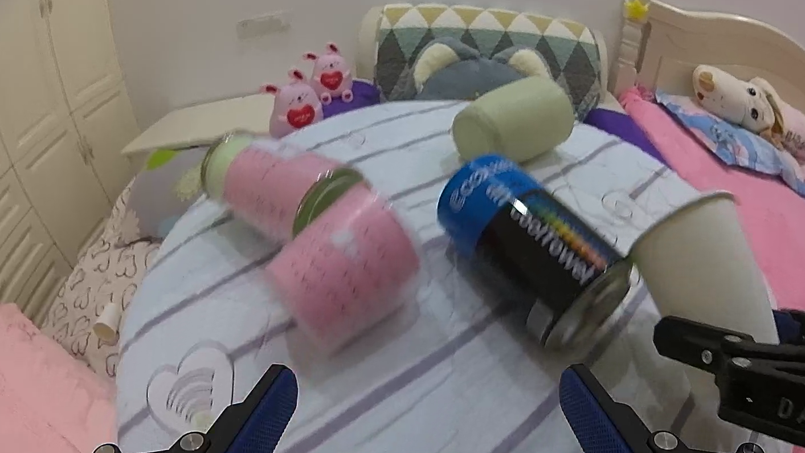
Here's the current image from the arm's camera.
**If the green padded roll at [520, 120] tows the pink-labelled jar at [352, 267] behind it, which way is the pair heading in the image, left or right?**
right

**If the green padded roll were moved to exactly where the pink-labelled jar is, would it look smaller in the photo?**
no

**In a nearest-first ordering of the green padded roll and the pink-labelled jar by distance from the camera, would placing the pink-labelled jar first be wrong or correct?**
correct

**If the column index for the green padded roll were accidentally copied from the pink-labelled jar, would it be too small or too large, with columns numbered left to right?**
too small

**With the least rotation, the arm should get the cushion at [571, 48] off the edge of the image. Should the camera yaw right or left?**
left

